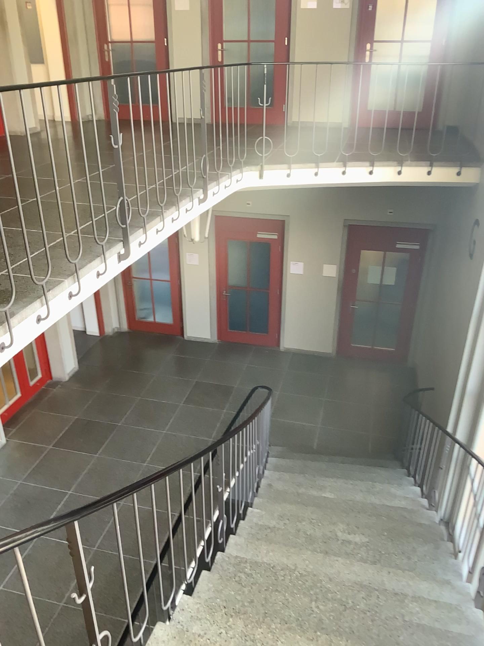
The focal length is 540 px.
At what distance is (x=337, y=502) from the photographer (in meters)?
4.89

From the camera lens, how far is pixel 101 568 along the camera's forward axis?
2.01 meters

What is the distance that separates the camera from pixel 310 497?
4.94 metres

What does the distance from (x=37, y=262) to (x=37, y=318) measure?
0.29 metres

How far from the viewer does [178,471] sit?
264 centimetres

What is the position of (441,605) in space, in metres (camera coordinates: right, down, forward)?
(1.17, 1.67, 3.16)

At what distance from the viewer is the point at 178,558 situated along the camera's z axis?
2838 mm

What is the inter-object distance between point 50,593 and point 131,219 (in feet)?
7.57

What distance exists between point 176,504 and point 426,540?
2.50 meters

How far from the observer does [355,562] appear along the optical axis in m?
3.61

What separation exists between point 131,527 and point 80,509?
0.43 m

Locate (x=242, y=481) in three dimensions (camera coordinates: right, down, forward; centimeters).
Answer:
(-1, 138, 460)

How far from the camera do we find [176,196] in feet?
13.1

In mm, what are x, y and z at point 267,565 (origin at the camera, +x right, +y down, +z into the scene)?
(156, 1570, 3459)

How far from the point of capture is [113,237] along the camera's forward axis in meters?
3.31

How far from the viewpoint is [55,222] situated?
2555 mm
